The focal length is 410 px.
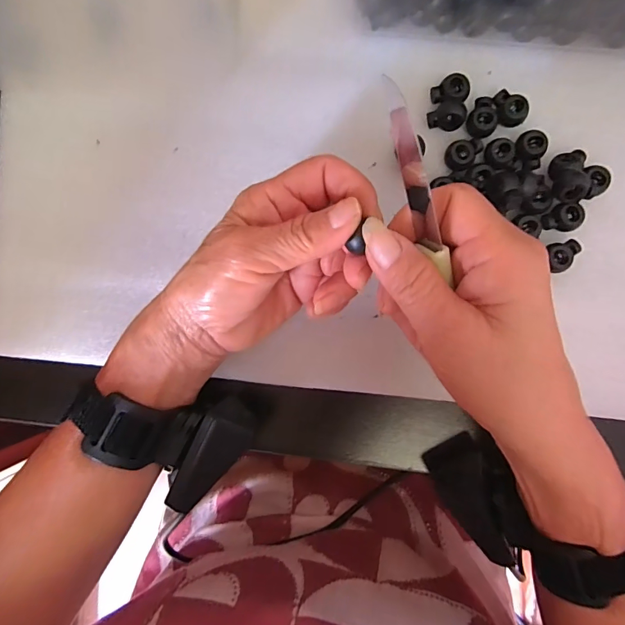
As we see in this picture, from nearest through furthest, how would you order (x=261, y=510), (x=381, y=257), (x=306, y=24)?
(x=381, y=257), (x=306, y=24), (x=261, y=510)

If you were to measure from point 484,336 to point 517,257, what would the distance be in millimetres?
36

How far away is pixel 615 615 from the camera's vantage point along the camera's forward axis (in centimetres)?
21.0

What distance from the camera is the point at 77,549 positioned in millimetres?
236

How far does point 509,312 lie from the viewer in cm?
17.2

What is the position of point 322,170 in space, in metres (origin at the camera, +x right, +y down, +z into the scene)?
(0.005, -0.075, 0.215)

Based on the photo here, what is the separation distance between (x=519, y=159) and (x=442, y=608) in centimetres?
28.7

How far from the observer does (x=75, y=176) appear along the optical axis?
32.1cm

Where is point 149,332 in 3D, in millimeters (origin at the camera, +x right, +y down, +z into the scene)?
(-91, 11, 229)

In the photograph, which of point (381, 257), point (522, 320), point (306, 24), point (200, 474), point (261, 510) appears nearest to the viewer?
point (522, 320)

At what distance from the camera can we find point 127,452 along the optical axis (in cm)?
23.4

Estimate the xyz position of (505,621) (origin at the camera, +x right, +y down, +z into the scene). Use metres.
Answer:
(0.147, 0.236, 0.312)

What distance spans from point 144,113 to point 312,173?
0.175 m

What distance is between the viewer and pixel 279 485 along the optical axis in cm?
39.7

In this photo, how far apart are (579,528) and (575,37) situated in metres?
0.289

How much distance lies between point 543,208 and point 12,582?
1.252ft

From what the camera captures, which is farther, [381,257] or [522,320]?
[381,257]

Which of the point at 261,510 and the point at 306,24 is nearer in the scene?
the point at 306,24

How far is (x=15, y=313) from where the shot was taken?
33.0cm

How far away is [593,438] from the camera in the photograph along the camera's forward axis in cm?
19.2

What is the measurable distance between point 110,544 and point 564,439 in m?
0.271

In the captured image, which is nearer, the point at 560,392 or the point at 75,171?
the point at 560,392

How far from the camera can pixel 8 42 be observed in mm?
334
